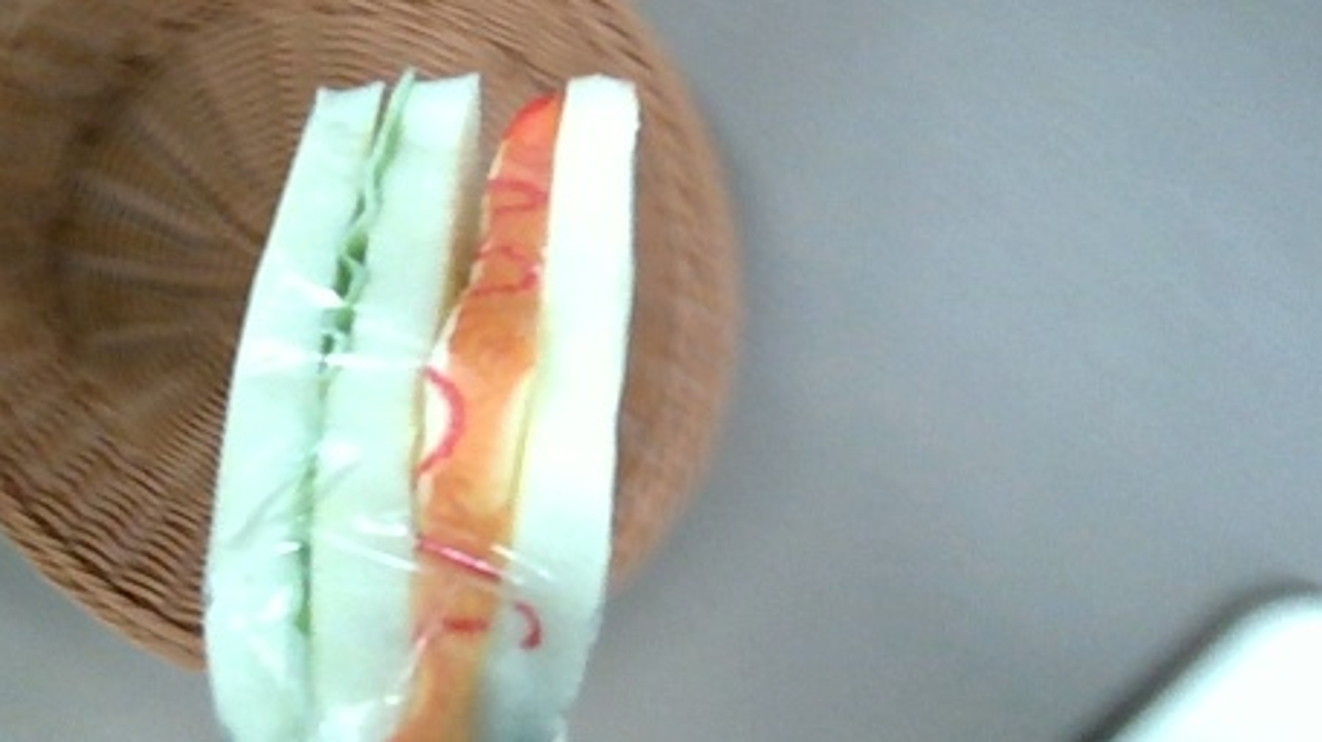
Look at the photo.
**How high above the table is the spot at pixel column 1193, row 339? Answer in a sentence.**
Relative to the table, the height of the spot at pixel column 1193, row 339 is 0 mm.

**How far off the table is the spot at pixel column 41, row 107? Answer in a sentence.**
The spot at pixel column 41, row 107 is 33 mm above the table.

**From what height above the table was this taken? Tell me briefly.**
The lens's height over the table is 420 mm.

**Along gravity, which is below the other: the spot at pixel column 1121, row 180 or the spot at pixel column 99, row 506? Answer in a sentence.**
The one that's lower is the spot at pixel column 1121, row 180.

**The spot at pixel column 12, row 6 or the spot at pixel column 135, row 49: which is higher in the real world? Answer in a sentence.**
Of the spot at pixel column 12, row 6 and the spot at pixel column 135, row 49, the spot at pixel column 12, row 6 is higher.

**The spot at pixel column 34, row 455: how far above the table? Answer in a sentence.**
Measured up from the table, the spot at pixel column 34, row 455 is at 44 mm.

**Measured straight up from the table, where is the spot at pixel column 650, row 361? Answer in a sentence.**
Relative to the table, the height of the spot at pixel column 650, row 361 is 33 mm.

